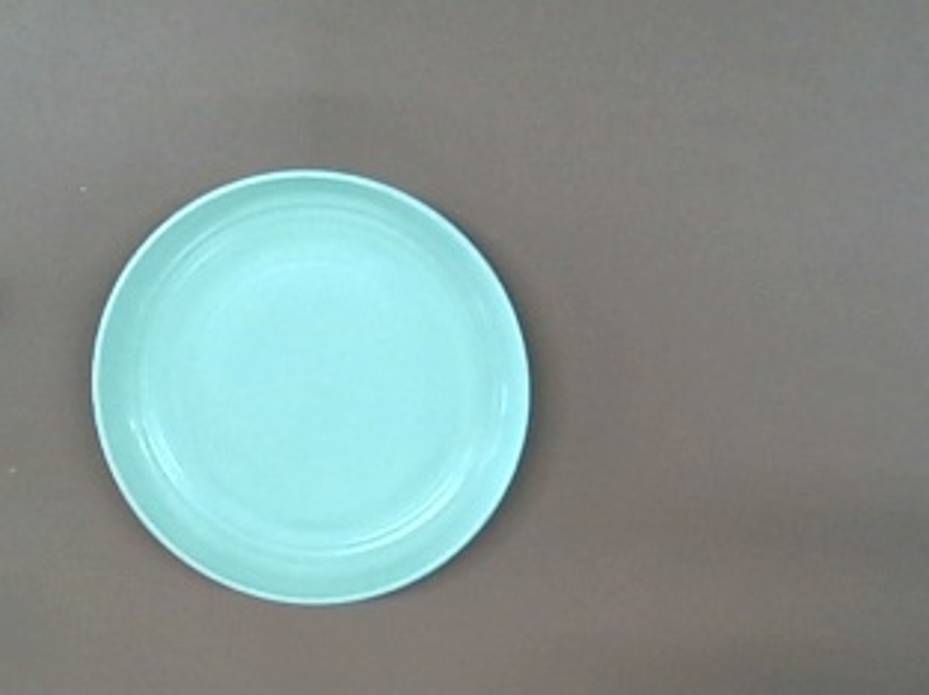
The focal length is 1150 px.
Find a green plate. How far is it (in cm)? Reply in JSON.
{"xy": [310, 390], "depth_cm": 54.2}
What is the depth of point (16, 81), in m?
0.519
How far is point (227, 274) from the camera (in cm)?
53.0
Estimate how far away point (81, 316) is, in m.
0.542
